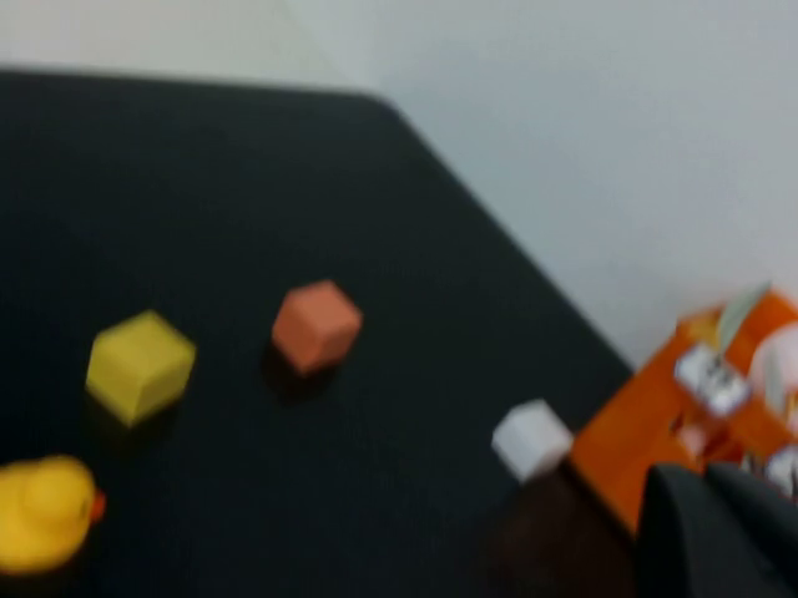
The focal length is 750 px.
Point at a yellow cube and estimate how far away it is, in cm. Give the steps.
Pixel: (142, 360)
Endpoints: (104, 404), (172, 327)
Size in pixels = sqrt((172 - 104)^2 + (404 - 327)^2) = 103 px
True size: about 5.0 cm
Distance = focal length * true size / size in pixels = 750 * 5.0 / 103 = 36.4 cm
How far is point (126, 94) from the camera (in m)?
0.572
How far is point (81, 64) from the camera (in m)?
0.577
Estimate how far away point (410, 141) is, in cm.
70.1
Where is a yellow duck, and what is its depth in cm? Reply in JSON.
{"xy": [51, 501], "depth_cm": 30.2}
